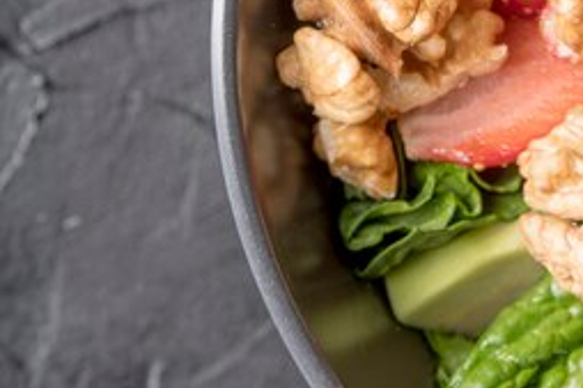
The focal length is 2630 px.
- true distance the shelled walnut at (382, 42) to the avocado slice at (462, 281): 35 mm
- the avocado slice at (462, 281) distance from viewpoint: 336 mm
- nearer the camera, the point at (490, 47) or the point at (214, 315): the point at (490, 47)
- the shelled walnut at (382, 42) z-depth: 323 mm
- 3D dist the point at (212, 290) to the point at (490, 47): 76 mm
- the point at (212, 290) depth (from camera): 381 mm
- dist the point at (12, 74) to the point at (214, 315): 46 mm
